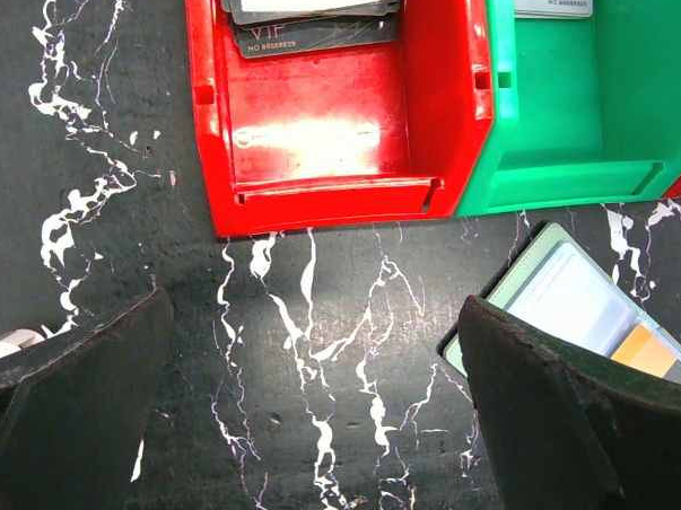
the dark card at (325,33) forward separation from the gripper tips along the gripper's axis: 16.9 cm
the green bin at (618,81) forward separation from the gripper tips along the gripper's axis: 16.4 cm
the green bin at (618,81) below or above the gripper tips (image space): above
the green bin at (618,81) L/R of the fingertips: right
